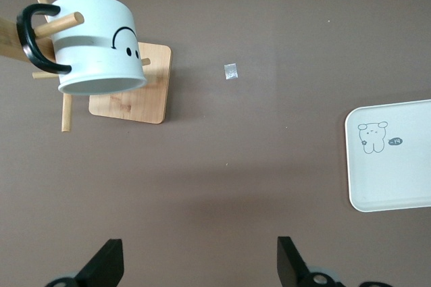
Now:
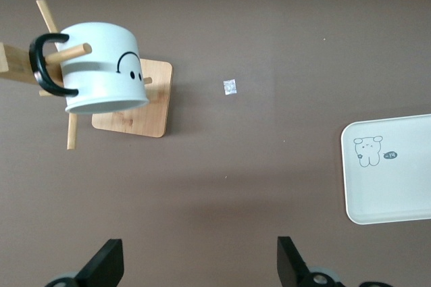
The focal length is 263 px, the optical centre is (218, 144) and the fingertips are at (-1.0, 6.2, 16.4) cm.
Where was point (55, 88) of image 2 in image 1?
[46, 64]
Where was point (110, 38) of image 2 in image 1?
[104, 12]
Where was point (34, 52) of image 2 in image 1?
[22, 24]
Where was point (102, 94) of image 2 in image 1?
[96, 71]
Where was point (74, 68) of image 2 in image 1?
[67, 43]
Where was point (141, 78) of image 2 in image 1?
[138, 56]
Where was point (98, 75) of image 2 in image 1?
[93, 51]
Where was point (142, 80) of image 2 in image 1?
[139, 59]
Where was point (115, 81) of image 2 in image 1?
[111, 57]
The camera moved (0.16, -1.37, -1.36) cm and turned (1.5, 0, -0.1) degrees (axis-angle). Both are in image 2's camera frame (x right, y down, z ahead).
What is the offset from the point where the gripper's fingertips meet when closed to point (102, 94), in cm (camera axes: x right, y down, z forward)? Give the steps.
In image 1: (96, 71)
Lens distortion: small
Without the rotation = (96, 71) rotated by (-1.5, 0, 0.1) degrees = (97, 78)
Disparity in y = 78 − 94 = -16 px
Pixels from centre = 78 − 144 = -66 px
Depth = (focal length × move down − pixels from centre × move ahead) / disparity = (263 × (-1.37) − (-66) × (-1.36)) / (-16) = (-360.31 − 89.76) / (-16) = -450.07 / (-16) = 28.1 cm
Right of the camera = (x − centre x) × depth / focal length = (102 − 218) × 28.1 / 263 = -12.4 cm
Down from the camera = (y − centre y) × depth / focal length = (94 − 144) × 28.1 / 263 = -5.3 cm
Offset = (right, down, depth) − fingertips = (-12.4, -5.3, 28.1) − (-1.0, 6.2, 16.4) = (-11.4, -11.5, 11.7) cm
Between the fingers? no
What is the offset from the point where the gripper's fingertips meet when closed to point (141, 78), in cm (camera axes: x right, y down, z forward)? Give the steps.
In image 1: (138, 56)
Lens distortion: small
Without the rotation = (138, 56) rotated by (-1.5, 0, 0.1) degrees = (139, 63)
Disparity in y = 63 − 78 = -15 px
Pixels from centre = 63 − 144 = -81 px
Depth = (focal length × move down − pixels from centre × move ahead) / disparity = (263 × (-1.37) − (-81) × (-1.36)) / (-15) = (-360.31 − 110.16) / (-15) = -470.47 / (-15) = 31.4 cm
Right of the camera = (x − centre x) × depth / focal length = (141 − 218) × 31.4 / 263 = -9.2 cm
Down from the camera = (y − centre y) × depth / focal length = (78 − 144) × 31.4 / 263 = -7.9 cm
Offset = (right, down, depth) − fingertips = (-9.2, -7.9, 31.4) − (-1.0, 6.2, 16.4) = (-8.2, -14.1, 15.0) cm
Between the fingers? no
